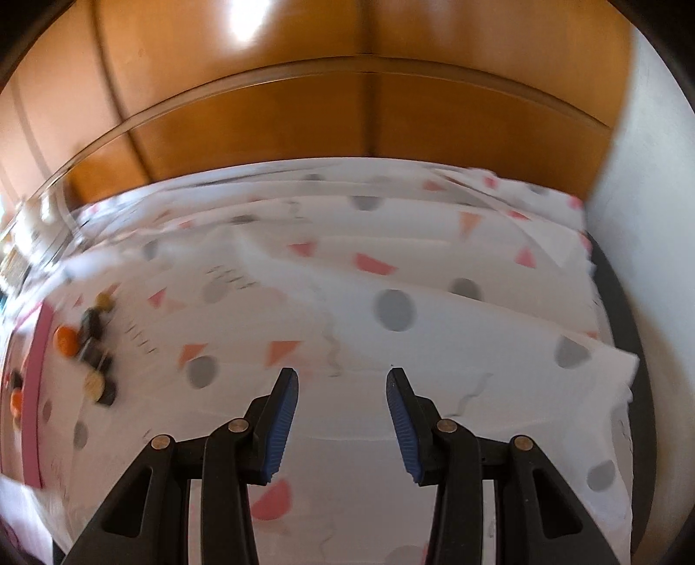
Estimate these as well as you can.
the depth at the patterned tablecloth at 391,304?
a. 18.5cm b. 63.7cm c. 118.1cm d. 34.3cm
a.
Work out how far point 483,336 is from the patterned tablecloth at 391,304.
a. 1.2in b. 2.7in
b.
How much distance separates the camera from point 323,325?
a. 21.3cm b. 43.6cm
a.
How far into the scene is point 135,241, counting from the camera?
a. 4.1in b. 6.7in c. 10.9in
c.
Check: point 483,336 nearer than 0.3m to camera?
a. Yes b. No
a.
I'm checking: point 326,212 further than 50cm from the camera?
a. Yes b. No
b.
